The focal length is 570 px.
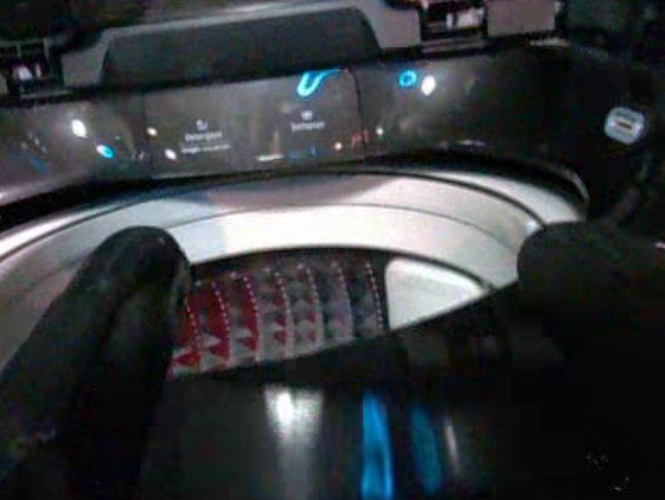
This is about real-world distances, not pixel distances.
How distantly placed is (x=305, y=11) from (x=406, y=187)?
0.560 ft

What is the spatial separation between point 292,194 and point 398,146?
129mm

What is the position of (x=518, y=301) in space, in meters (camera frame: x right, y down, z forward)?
(0.034, 0.009, 0.105)

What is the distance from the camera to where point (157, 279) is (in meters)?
0.091

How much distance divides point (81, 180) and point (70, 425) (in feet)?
1.386

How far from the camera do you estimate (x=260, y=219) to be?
542 mm

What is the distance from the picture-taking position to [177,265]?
100 mm

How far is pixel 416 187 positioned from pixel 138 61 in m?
0.248

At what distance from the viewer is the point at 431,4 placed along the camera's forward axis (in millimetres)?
399

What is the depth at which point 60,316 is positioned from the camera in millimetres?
70

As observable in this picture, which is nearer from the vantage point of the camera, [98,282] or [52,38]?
[98,282]

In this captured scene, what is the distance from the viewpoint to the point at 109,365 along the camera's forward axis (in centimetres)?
7.0

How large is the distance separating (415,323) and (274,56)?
323 millimetres

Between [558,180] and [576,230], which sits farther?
[558,180]

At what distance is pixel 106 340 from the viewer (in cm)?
7.1

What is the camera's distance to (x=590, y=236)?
0.302 ft

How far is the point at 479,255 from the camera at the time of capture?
499 mm

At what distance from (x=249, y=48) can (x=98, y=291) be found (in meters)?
0.375

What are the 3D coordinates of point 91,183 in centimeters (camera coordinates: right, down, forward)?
(-19.3, -5.3, 44.4)

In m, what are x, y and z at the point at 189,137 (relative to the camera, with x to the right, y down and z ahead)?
(-0.111, -0.088, 0.432)

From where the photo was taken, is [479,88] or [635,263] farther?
[479,88]
